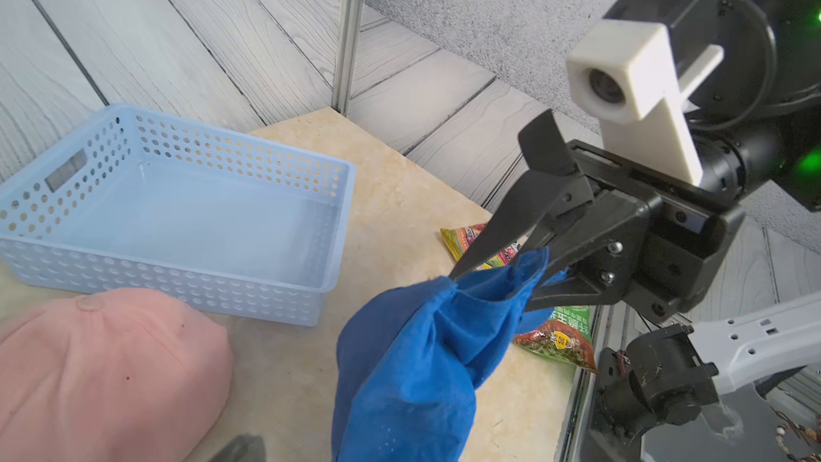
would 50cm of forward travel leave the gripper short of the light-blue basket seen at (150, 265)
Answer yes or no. No
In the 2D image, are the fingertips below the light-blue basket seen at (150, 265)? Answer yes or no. Yes
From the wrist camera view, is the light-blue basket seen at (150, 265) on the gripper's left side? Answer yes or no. Yes
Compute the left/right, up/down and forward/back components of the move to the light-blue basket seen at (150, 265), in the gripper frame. 25.4cm to the left, 7.5cm down, 22.8cm forward
